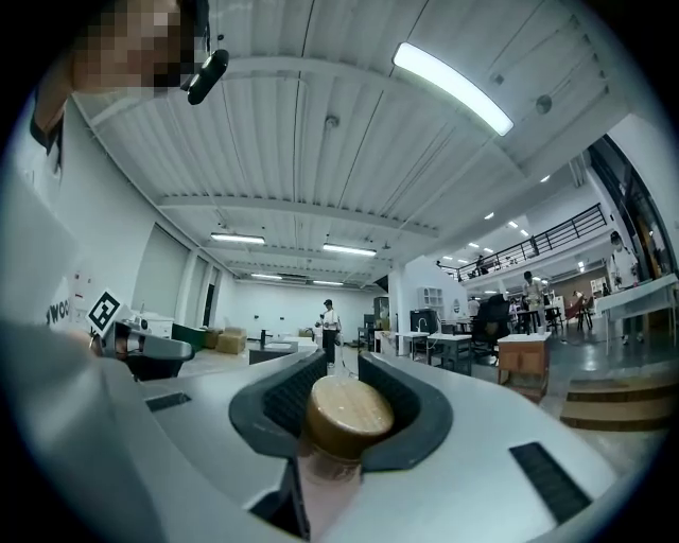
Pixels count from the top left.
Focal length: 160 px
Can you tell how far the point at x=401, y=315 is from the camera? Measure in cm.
I'd say 397.1 cm.
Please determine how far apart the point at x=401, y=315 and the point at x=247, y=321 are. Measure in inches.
Roughly 190.4 in.
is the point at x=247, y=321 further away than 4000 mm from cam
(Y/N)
Y.
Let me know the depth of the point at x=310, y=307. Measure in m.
5.243 m, roughly.
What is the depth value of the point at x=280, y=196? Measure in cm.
The point at x=280, y=196 sits about 227.3 cm away.
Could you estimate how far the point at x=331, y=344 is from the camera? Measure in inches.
I'd estimate 138.1 in.
